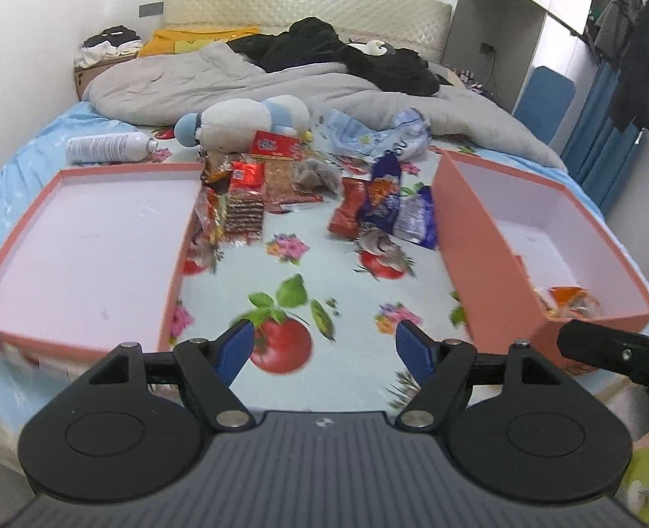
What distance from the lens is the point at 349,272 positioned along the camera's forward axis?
399 mm

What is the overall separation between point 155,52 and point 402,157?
1.48 m

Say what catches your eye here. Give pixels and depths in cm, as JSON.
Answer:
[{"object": "red packet", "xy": [346, 205], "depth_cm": 44.5}, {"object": "red flat box", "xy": [276, 146], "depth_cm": 52.7}, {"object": "crumpled blue-white plastic bag", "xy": [382, 136], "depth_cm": 62.1}, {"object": "grey duvet", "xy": [243, 86], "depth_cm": 65.6}, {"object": "brown wafer pack", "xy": [244, 203], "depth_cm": 41.3}, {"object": "plush toy", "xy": [243, 120], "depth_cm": 47.8}]

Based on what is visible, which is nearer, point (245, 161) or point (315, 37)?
point (245, 161)

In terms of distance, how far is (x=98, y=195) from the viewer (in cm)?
42.3

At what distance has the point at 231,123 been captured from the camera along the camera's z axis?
47.1 centimetres

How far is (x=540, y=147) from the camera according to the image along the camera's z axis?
81.9 cm

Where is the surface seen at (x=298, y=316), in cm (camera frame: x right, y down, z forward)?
(-2.9, 5.7, 34.1)

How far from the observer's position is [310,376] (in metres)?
0.29

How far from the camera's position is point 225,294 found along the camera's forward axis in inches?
13.52

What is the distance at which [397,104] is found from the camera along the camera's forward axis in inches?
28.18

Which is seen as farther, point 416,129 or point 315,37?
point 315,37

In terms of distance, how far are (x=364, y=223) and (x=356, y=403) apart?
0.27m

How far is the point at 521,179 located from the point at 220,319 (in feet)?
1.82

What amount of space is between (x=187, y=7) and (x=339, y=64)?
1315mm

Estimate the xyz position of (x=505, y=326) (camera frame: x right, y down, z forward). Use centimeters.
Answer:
(18.6, 6.6, 28.0)

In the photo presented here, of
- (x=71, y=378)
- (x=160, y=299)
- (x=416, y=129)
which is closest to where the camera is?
(x=71, y=378)

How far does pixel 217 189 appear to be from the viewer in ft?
1.46
